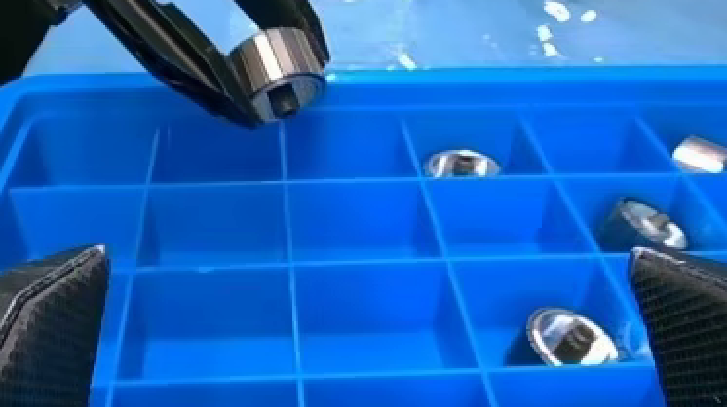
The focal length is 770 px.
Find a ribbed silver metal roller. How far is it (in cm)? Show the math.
Pixel: (277, 65)
Opposite edges: (246, 90), (315, 49)
Span in the image = √((315 − 246)² + (90 − 49)²) = 80 px
Actual span ≈ 2.9 cm
Depth = focal length × actual span ÷ span in the image = 770 × 2.9 ÷ 80 = 27.9 cm
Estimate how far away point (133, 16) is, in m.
0.265
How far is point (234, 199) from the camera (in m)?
0.289
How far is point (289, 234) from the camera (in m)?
0.287
